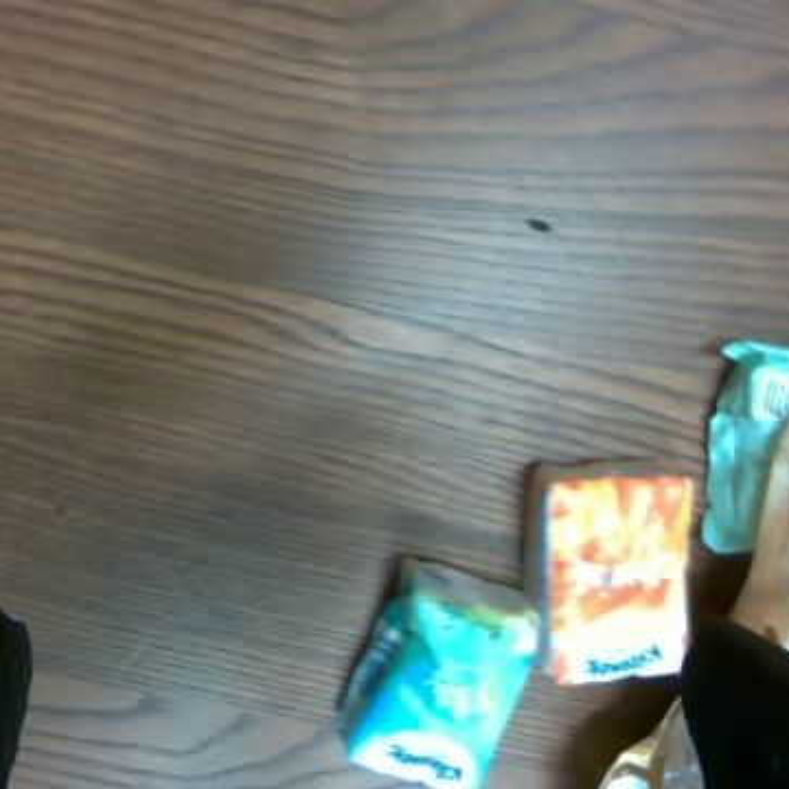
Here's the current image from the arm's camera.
The orange packet seen at (x=608, y=513) is the target; the vertical direction the teal packet seen at (x=439, y=680) needs to travel in the image is up.
For the orange packet seen at (x=608, y=513) to get to the teal packet seen at (x=439, y=680), it must be dragged across the image to the left.
